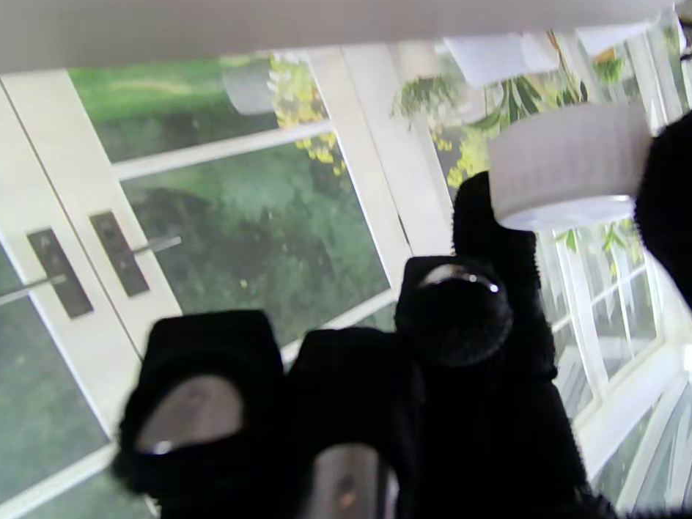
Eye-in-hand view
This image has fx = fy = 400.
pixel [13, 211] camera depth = 331 mm
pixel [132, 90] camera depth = 367 mm
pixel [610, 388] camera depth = 719 mm
